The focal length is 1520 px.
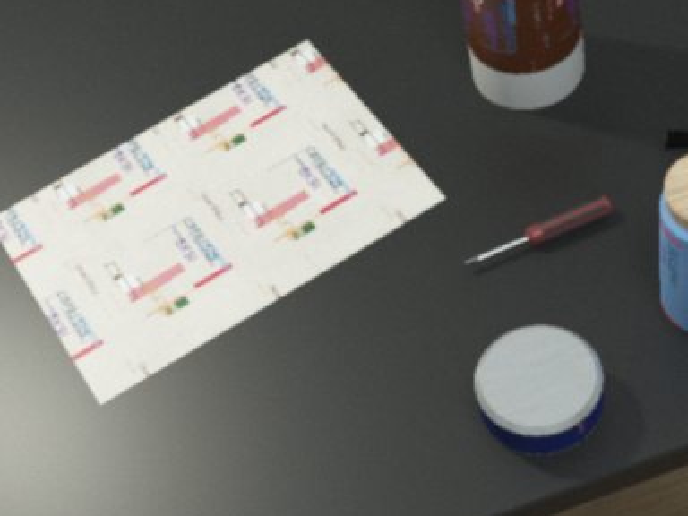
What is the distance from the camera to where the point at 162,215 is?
1.19 meters

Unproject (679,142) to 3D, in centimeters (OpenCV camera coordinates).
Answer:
(24.6, -8.5, 111.1)

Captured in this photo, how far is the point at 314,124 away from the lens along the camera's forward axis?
1212 millimetres

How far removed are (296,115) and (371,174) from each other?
9.1cm

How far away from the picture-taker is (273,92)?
1.24 metres

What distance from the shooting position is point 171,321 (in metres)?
1.12

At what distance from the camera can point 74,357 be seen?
3.677 ft

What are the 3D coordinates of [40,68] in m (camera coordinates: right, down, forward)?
(-0.257, -0.160, 1.302)

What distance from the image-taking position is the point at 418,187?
1.16m

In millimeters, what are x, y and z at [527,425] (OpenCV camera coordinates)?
(119, 109, 982)

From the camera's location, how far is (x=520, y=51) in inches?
44.49

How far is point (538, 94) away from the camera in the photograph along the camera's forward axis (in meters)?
1.17

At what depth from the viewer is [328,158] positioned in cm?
118.9
